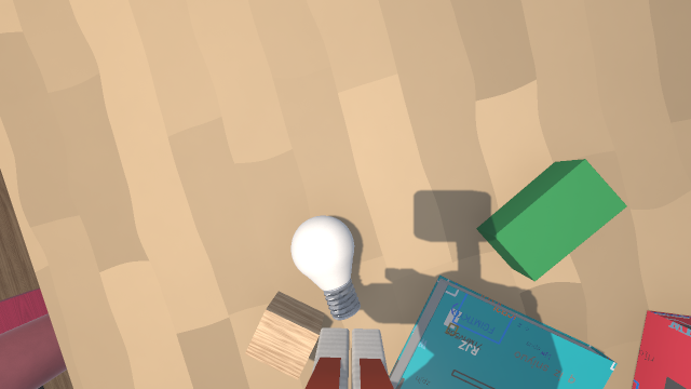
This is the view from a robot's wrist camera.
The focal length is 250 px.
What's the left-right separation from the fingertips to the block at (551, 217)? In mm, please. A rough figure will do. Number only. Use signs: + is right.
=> +153
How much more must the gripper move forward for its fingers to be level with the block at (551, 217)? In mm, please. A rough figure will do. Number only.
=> 105
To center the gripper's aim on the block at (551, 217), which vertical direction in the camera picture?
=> up
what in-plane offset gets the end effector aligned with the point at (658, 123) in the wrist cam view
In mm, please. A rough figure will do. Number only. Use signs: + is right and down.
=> +261, -106
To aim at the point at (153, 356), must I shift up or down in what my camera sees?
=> down
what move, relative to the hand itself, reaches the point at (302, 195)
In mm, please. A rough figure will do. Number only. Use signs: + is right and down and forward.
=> -45, -44, +138
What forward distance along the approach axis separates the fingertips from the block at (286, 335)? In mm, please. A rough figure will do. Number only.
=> 103
